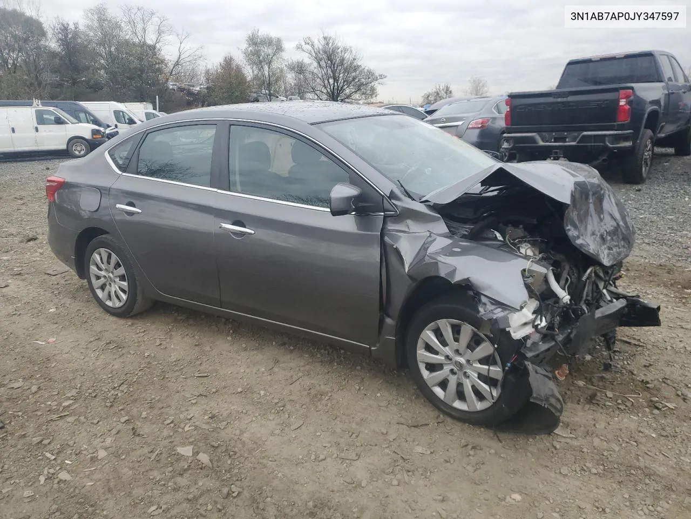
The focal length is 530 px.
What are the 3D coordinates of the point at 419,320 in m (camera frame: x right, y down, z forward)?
(0.41, 0.34, 2.98)

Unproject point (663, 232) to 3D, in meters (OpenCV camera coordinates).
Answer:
(3.74, -0.32, 6.26)

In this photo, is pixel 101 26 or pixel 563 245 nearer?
pixel 563 245

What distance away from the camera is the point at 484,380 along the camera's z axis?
2.84 meters

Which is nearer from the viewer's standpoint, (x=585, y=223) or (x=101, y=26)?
(x=585, y=223)

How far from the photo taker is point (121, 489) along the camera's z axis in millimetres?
2619

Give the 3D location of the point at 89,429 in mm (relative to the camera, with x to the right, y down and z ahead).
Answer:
(-1490, 990, 3100)

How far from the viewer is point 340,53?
38688 mm

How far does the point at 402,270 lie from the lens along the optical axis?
295cm

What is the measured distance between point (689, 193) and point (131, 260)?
25.9ft

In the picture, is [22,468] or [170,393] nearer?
[22,468]

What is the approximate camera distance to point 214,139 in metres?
3.75

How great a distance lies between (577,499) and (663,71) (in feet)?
28.9

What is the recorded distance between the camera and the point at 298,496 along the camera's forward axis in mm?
2531

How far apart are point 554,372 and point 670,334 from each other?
1.44m

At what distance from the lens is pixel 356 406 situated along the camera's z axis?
10.5 ft

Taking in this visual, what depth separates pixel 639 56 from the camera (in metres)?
8.91

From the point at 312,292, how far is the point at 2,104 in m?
23.7

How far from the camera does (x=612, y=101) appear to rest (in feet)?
24.7

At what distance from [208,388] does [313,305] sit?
912 millimetres

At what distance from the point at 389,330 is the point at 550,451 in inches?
41.2

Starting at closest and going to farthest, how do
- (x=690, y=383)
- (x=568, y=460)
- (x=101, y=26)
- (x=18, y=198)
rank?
(x=568, y=460)
(x=690, y=383)
(x=18, y=198)
(x=101, y=26)

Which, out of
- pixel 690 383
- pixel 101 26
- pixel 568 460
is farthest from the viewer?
pixel 101 26
